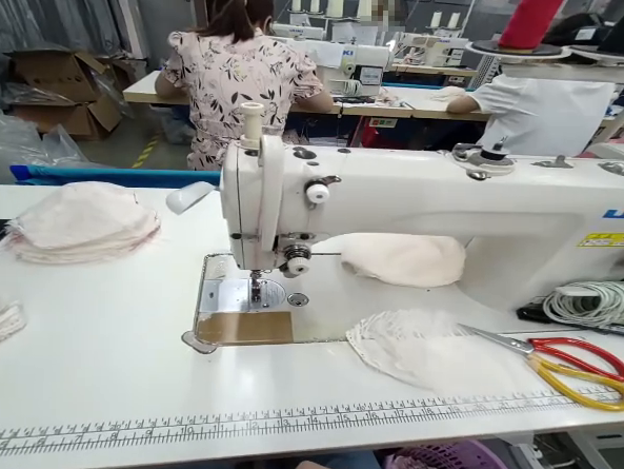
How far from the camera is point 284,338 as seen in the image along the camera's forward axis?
0.325 meters

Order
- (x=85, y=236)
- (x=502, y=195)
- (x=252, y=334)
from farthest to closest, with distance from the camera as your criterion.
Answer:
(x=85, y=236) > (x=252, y=334) > (x=502, y=195)

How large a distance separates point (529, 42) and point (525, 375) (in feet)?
1.696

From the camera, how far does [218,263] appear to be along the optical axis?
42.5cm

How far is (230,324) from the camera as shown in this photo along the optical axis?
13.14 inches

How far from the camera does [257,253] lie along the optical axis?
0.298 m

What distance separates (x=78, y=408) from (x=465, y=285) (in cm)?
44.5

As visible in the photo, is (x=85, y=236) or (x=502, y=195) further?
(x=85, y=236)

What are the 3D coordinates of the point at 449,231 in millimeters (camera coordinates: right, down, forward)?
(122, -1, 302)

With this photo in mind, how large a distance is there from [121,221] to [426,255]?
401 millimetres

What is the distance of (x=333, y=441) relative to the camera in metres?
0.234

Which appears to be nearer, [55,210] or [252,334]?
[252,334]

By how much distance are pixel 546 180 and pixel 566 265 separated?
139 mm

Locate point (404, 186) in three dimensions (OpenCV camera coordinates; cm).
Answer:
(6.8, -4.5, 25.7)

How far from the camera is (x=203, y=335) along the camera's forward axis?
0.318 metres

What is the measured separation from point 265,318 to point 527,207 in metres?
0.279

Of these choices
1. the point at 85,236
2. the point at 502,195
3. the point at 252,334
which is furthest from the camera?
the point at 85,236

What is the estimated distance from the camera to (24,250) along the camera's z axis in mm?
385

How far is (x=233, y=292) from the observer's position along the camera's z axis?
1.242 ft

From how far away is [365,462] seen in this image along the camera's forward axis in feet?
1.252

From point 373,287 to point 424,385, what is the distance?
159 mm

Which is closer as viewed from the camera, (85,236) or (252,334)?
(252,334)

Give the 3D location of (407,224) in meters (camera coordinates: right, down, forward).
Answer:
(0.080, -0.008, 0.287)
